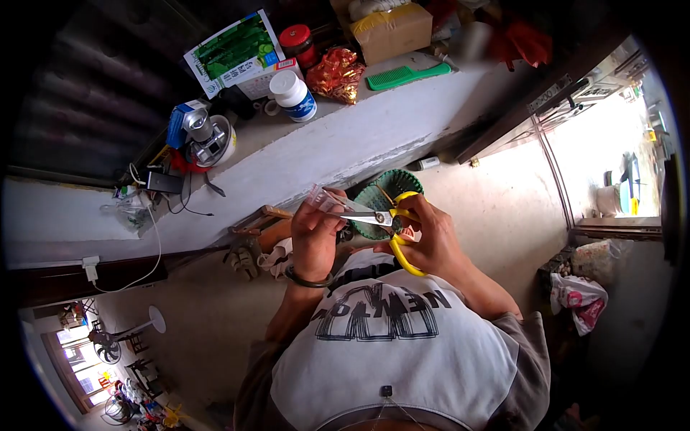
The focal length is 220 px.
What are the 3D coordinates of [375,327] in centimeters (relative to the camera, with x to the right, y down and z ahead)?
(3.6, 12.7, 21.5)

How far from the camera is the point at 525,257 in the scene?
1.343 metres

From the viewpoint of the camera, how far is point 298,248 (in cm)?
28.4

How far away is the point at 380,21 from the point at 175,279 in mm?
2563

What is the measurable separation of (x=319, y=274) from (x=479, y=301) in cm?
26.4

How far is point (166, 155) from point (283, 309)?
23.47 inches

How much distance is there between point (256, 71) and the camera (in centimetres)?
36.9

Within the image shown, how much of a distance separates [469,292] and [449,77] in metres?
0.488

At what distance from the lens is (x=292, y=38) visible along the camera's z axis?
13.07 inches

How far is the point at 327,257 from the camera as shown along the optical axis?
31.2cm

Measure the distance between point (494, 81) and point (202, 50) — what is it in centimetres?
81.1

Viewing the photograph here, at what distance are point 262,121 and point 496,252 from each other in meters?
1.682

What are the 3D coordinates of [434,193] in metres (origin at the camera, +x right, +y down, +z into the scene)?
(0.646, -0.122, 1.446)

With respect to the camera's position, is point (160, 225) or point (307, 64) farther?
point (160, 225)

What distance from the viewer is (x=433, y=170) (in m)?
1.398

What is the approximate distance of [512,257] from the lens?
133.8 cm

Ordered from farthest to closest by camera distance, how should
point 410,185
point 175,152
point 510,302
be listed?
point 410,185
point 175,152
point 510,302

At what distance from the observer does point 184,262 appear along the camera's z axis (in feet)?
5.696

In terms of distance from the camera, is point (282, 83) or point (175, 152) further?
point (175, 152)

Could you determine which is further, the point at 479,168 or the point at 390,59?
the point at 479,168

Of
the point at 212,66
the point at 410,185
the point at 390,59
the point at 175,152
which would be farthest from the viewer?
the point at 410,185

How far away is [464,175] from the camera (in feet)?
4.589

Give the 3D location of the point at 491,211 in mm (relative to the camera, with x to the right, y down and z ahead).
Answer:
(1112, 1, 1367)
